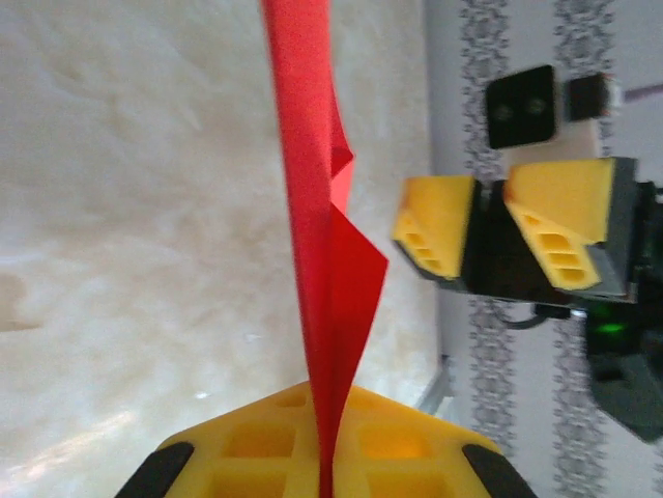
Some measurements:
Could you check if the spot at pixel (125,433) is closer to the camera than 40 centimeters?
Yes.
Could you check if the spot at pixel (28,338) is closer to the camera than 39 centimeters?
Yes.
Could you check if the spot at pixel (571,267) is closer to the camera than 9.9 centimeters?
No.
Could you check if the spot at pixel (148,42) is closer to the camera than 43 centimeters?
Yes.
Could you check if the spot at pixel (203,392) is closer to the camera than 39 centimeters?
Yes.
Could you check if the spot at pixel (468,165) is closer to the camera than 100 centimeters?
Yes.
